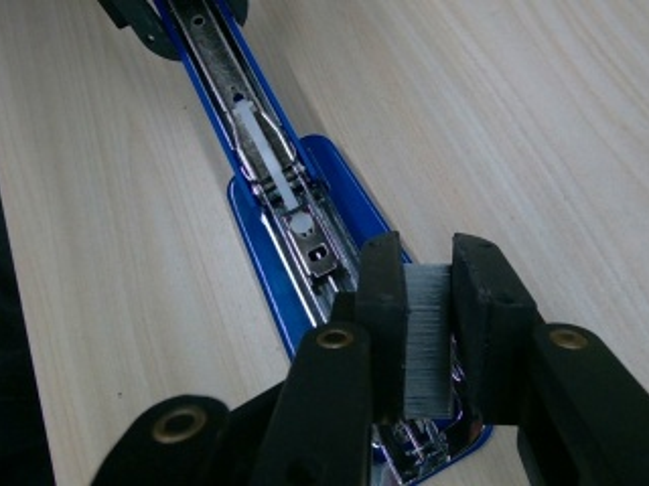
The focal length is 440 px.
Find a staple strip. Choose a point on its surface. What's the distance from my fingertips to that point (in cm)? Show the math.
Where the fingertips would meet: pixel (423, 268), depth ≈ 11.2 cm
Staple strip: pixel (426, 339), depth ≈ 9.9 cm
Ahead = object depth - fingertip depth = 9.9 - 11.2 = -1.3 cm
Right of the fingertips ≈ 0.0 cm
Down from the fingertips ≈ 1.5 cm
Distance = sqrt(ahead^2 + right^2 + down^2) = sqrt((-1.3)^2 + 0.0^2 + 1.5^2) = 2.0 cm
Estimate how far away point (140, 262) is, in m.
0.18
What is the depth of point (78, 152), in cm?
20.3
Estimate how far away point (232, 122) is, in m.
0.16
